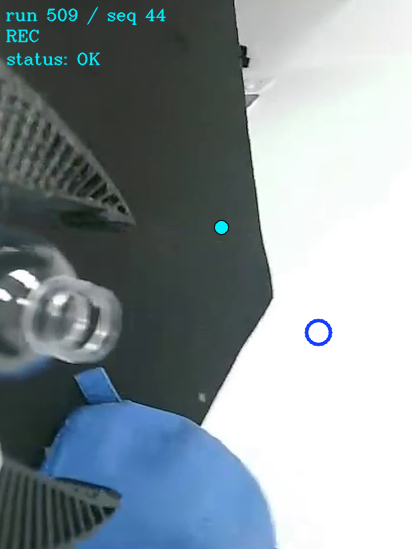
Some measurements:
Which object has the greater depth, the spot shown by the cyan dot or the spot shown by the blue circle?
The spot shown by the blue circle
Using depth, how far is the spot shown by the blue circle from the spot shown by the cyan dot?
21cm
